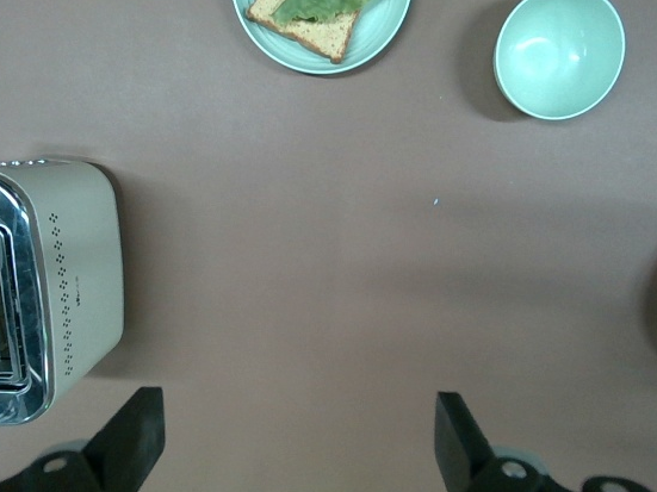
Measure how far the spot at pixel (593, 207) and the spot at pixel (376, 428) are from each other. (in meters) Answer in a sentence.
A string stretched from the spot at pixel (593, 207) to the spot at pixel (376, 428) would measure 0.401 metres.
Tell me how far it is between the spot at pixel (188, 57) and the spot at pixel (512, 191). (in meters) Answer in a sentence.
As the crow flies, the spot at pixel (188, 57) to the spot at pixel (512, 191) is 0.416 metres.
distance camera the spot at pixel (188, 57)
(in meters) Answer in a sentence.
In camera coordinates, the spot at pixel (188, 57) has a depth of 0.533 metres.
